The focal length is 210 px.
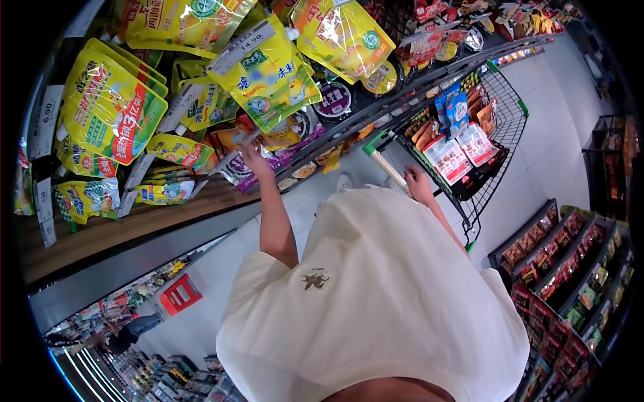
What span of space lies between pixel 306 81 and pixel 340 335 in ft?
1.30

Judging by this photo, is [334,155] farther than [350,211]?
Yes

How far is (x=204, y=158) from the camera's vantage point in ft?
1.42

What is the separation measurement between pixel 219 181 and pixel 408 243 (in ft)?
3.10

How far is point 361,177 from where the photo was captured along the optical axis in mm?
1657

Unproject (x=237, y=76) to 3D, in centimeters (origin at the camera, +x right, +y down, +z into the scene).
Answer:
(-15.4, -21.6, 26.8)

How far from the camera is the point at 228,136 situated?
2.028 ft

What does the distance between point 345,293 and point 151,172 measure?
0.55 metres

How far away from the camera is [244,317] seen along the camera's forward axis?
201 mm

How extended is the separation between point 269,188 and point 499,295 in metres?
0.59

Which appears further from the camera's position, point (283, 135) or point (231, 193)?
point (231, 193)

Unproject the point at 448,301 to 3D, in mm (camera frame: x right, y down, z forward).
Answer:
(133, 107, 185)

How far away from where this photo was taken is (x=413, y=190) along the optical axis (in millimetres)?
570

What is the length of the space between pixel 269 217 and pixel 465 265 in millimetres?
460

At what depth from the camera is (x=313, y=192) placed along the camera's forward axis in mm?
1800

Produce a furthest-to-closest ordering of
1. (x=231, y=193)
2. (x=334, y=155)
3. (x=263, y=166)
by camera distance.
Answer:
(x=334, y=155), (x=231, y=193), (x=263, y=166)

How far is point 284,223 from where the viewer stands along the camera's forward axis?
1.757 feet

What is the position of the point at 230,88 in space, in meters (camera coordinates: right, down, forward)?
(-0.171, -0.201, 0.282)

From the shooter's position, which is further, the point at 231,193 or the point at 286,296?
the point at 231,193

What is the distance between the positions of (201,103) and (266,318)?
1.302ft

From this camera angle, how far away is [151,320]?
12.358ft

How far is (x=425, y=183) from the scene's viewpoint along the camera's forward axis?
573 millimetres

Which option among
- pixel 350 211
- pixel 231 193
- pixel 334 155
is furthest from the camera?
pixel 334 155
